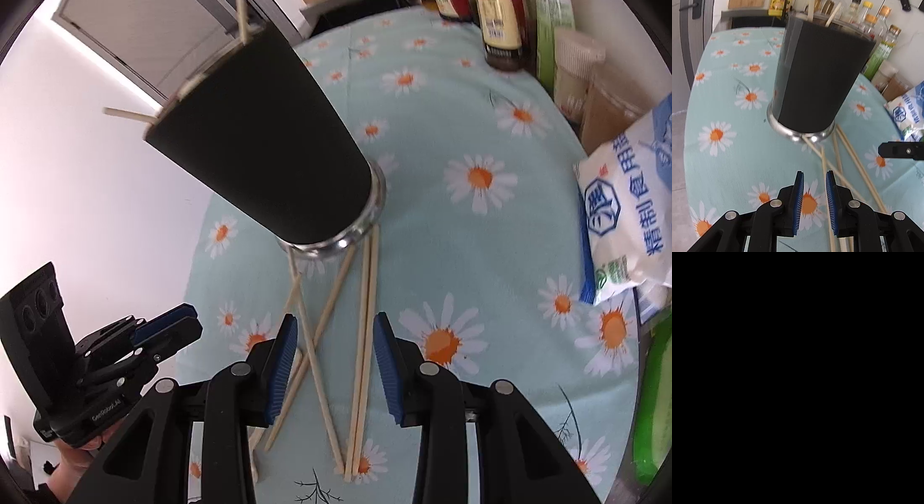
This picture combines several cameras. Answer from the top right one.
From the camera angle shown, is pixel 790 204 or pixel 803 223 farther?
pixel 803 223

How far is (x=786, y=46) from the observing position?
14.5cm

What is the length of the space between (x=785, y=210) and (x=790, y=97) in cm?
13.2

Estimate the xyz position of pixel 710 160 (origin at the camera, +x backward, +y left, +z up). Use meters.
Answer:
(-0.174, 0.121, -0.043)

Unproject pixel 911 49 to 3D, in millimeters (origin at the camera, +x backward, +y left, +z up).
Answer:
(-295, -317, 236)

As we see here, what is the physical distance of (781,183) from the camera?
0.177 m

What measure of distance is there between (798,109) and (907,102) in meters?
0.282

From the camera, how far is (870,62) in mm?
387

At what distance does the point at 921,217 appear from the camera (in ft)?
0.532

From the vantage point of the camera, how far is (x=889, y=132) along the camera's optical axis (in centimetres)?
28.5

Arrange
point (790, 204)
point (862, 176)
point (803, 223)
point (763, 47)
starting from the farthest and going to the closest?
point (763, 47), point (862, 176), point (803, 223), point (790, 204)

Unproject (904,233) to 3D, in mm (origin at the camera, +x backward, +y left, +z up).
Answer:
(-41, -47, -48)

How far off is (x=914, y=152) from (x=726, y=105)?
280mm

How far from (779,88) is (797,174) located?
0.113m

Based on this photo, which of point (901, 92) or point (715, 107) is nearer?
point (715, 107)

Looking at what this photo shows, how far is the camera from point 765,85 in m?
0.293

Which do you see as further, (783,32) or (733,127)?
(783,32)

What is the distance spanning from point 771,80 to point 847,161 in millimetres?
221

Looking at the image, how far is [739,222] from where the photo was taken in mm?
63

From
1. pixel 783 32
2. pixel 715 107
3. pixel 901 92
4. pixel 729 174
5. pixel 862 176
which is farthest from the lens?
pixel 783 32

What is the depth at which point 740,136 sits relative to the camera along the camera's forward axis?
0.207 metres

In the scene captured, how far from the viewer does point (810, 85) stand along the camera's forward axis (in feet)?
0.516

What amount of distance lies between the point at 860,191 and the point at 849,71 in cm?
16.3
